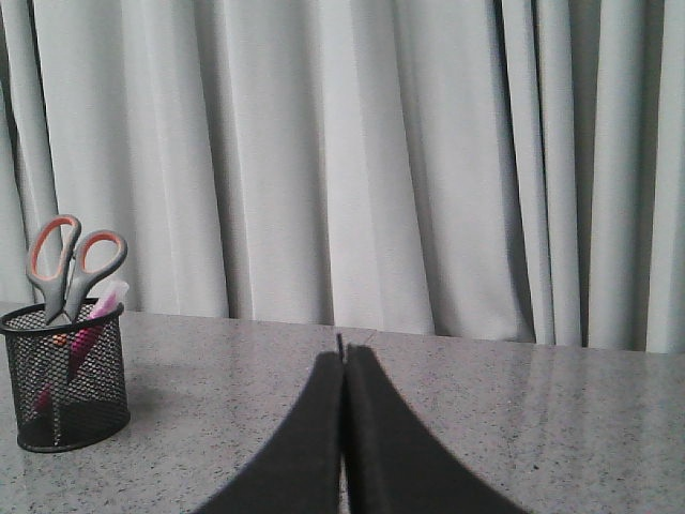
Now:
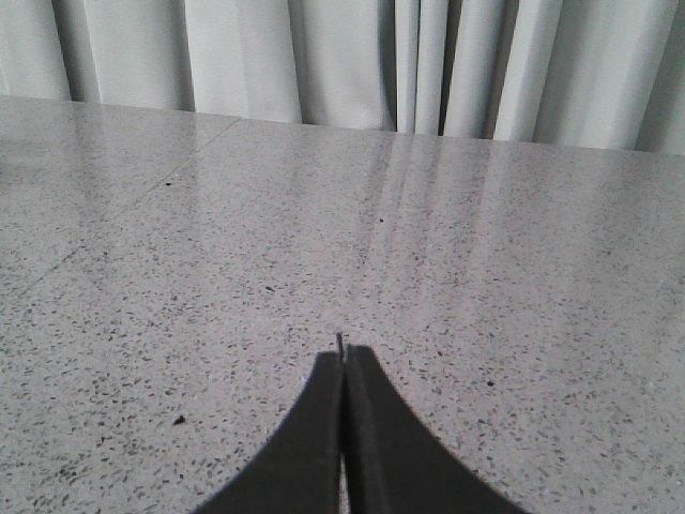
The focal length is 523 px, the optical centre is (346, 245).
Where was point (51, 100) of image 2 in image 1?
[212, 318]
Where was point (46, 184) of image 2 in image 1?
[207, 413]
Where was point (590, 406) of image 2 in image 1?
out of view
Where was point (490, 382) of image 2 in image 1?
out of view
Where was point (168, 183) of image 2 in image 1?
hidden
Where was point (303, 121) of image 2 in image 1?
[437, 333]
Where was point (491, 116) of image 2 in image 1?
[640, 325]
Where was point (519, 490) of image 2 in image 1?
out of view
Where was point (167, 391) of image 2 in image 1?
out of view
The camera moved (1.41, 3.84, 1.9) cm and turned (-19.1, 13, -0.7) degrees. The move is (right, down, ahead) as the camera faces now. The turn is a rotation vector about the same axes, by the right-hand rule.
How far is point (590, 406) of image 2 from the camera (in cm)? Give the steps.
Same point in image 1: out of view, so can't triangulate
Depth by eye ≈ 22.6 cm
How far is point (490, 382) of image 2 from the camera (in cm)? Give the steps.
Same point in image 1: out of view, so can't triangulate
Depth by eye ≈ 23.5 cm
